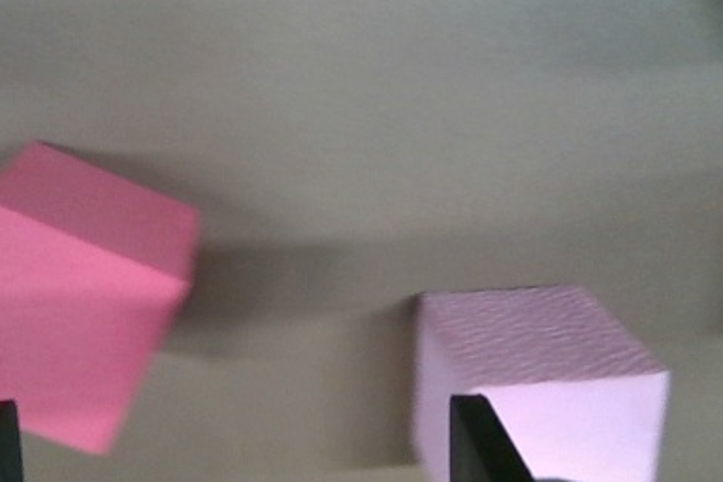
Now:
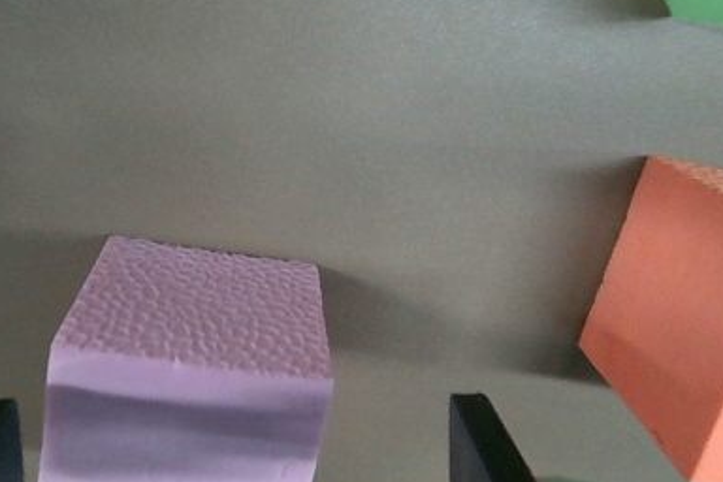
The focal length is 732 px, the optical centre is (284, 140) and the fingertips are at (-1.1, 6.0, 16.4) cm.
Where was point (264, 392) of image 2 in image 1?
[616, 392]
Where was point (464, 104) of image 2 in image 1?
[665, 144]
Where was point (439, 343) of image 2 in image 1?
[672, 325]
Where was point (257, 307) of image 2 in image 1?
[567, 328]
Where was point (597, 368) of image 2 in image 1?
out of view
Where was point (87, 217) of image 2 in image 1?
[393, 285]
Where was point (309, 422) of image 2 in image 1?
[649, 408]
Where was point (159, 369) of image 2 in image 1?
[542, 390]
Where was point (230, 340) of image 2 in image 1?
[572, 358]
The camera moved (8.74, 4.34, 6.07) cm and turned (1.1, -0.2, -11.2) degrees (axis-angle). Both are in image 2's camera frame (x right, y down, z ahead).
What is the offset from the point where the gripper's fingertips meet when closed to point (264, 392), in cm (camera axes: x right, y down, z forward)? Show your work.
In image 1: (616, 392)
Lens distortion: small
Without the rotation = (616, 392) rotated by (-1.1, 0.2, 11.2) degrees = (564, 469)
Shift in x = 564 - 264 = 300 px
Pixels from centre = 564 - 284 = 280 px
Depth = (focal length * move right - pixels from centre * move ahead) / shift = (732 * 8.74 - 280 * 6.07) / 300 = (6397.68 - 1699.6) / 300 = 4698.08 / 300 = 15.7 cm
Right of the camera = (x - centre x) * depth / focal length = (264 - 284) * 15.7 / 732 = -0.4 cm
Down from the camera = (y - centre y) * depth / focal length = (392 - 140) * 15.7 / 732 = 5.4 cm
Offset = (right, down, depth) - fingertips = (-0.4, 5.4, 15.7) - (-1.1, 6.0, 16.4) = (0.7, -0.6, -0.7) cm
Would closing now pinch that exact spot? yes
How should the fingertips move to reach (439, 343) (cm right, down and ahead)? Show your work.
In image 1: (672, 325)
Lens distortion: small
Without the rotation = (672, 325) rotated by (-1.1, 0.2, 11.2) degrees = (633, 413)
Shift in x = 633 - 439 = 194 px
Pixels from centre = 633 - 284 = 349 px
Depth = (focal length * move right - pixels from centre * move ahead) / shift = (732 * 8.74 - 349 * 6.07) / 194 = (6397.68 - 2118.43) / 194 = 4279.25 / 194 = 22.1 cm
Right of the camera = (x - centre x) * depth / focal length = (439 - 284) * 22.1 / 732 = 4.7 cm
Down from the camera = (y - centre y) * depth / focal length = (343 - 140) * 22.1 / 732 = 6.1 cm
Offset = (right, down, depth) - fingertips = (4.7, 6.1, 22.1) - (-1.1, 6.0, 16.4) = (5.8, 0.1, 5.7) cm
Would closing now pinch that exact spot? no
